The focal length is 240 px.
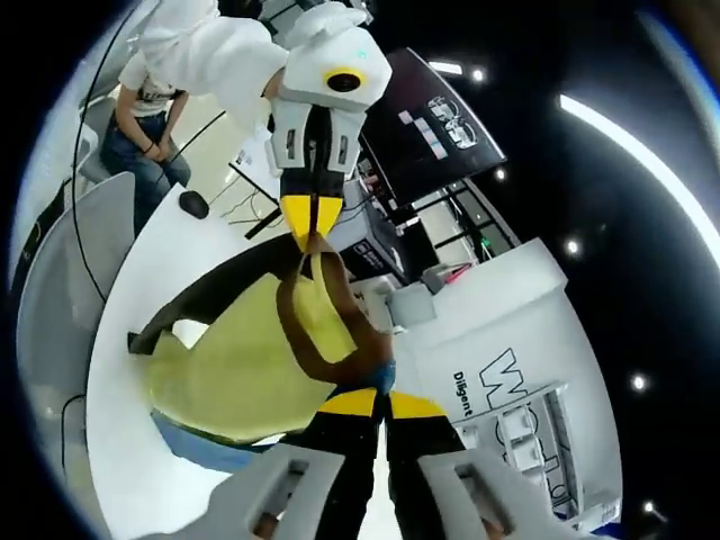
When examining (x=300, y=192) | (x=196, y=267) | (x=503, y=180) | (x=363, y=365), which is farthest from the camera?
(x=503, y=180)

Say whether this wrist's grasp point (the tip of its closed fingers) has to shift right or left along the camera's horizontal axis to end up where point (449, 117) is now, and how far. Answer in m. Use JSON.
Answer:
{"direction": "right", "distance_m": 0.206}

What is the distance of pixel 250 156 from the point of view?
0.593 m

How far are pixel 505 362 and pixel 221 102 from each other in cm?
404.4

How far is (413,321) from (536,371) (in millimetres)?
1568

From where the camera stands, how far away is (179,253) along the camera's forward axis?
15.99 inches

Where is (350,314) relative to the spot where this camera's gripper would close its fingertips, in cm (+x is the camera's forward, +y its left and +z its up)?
(1.7, 2.5, 3.4)

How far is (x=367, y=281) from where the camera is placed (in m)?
2.647

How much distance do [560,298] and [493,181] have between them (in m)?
2.525

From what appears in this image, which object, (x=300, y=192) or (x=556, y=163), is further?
(x=556, y=163)

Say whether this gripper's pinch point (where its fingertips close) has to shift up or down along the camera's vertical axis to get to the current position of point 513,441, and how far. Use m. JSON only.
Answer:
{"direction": "down", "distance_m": 1.390}

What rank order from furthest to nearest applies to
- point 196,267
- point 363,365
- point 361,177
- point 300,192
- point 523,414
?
point 361,177 > point 523,414 > point 196,267 > point 300,192 > point 363,365

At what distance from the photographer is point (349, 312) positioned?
0.147 meters

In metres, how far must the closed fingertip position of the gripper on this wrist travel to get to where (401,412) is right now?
0.044

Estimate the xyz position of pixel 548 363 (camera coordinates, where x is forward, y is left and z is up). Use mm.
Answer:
(2018, -1969, -941)

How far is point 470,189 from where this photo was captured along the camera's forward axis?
412.0 cm

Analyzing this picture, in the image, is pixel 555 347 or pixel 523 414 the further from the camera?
pixel 555 347

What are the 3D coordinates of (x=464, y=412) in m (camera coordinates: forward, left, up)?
(2.226, -1.014, -1.477)

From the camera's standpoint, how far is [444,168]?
0.571m

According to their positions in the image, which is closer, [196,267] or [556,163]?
[196,267]

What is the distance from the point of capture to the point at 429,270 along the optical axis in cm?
275.8

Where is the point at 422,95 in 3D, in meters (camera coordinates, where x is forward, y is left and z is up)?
(0.554, -0.150, 0.569)

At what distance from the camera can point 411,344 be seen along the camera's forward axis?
268.8 cm

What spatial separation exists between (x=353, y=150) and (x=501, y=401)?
278.8cm

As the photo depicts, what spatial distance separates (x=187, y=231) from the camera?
1.459 ft

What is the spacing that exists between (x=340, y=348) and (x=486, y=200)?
177.08 inches

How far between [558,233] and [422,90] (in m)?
3.184
